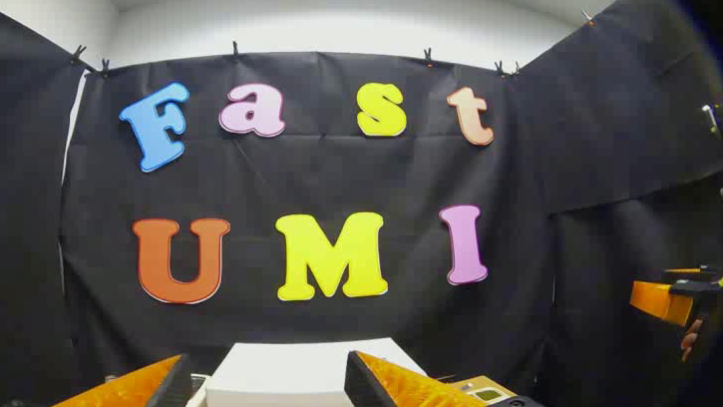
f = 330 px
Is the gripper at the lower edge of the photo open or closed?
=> It is open.
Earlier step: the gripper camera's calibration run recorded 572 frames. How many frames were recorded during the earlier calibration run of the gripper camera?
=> The calibration run recorded 572 frames.
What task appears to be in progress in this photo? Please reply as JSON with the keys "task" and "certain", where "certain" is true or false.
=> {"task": "The open gripper is facing a white object in front of a dark backdrop with colourful letters; the exact task is unclear.", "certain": false}
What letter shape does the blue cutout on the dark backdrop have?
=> The blue cutout is shaped like the letter F.
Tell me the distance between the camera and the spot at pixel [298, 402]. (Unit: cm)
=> 42.0
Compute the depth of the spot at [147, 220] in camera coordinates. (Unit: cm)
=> 77.6
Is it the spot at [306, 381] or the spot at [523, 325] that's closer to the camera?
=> spot at [306, 381]
